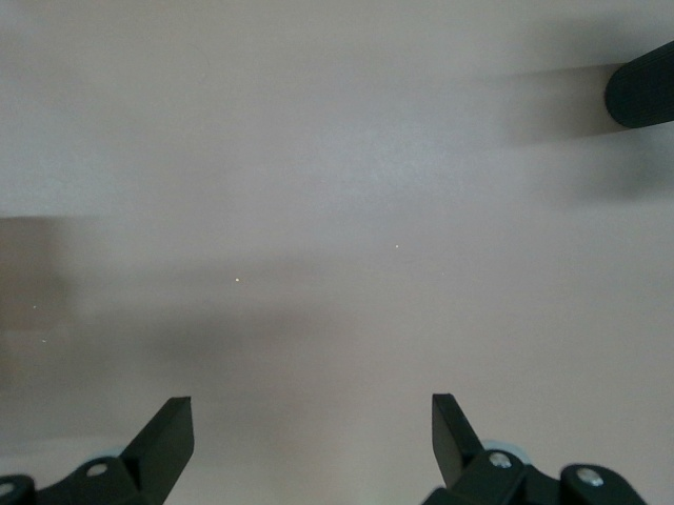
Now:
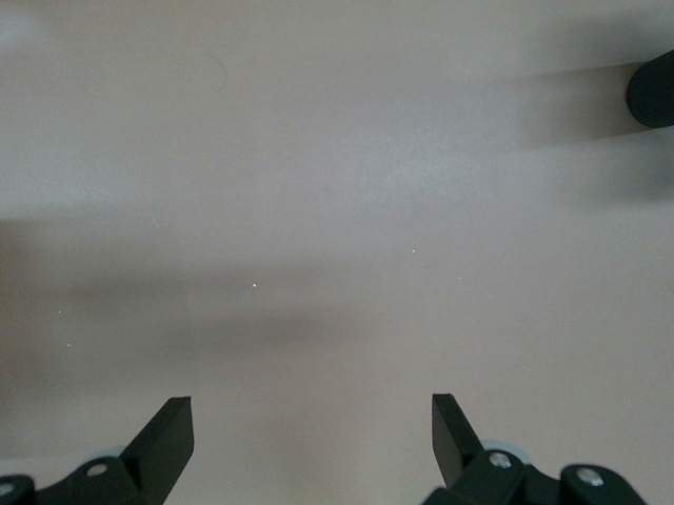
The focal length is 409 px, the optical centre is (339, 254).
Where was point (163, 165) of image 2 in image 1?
[143, 157]
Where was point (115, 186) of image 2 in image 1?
[93, 178]
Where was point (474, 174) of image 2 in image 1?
[457, 170]
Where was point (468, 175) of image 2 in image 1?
[451, 171]
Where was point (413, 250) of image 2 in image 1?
[396, 246]
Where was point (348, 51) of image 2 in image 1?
[333, 44]
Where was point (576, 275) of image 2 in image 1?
[555, 271]
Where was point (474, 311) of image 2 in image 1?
[456, 307]
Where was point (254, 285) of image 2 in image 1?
[236, 280]
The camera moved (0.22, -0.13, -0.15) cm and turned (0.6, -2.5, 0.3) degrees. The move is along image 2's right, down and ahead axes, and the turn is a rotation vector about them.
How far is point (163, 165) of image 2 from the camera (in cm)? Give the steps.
In image 1: (143, 157)
Lens distortion: small
With the camera's turn undone = (143, 157) rotated by (-0.6, 2.5, -0.3) degrees = (164, 164)
Parallax in x = 164 − 163 = 1 px, too small to triangulate
Depth ≈ 60.7 cm
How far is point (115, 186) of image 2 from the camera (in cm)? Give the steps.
In image 1: (93, 178)
Lens distortion: small
With the camera's turn undone = (93, 178) rotated by (-0.6, 2.5, -0.3) degrees = (117, 185)
Parallax in x = 117 − 115 = 2 px, too small to triangulate
Depth ≈ 61.2 cm
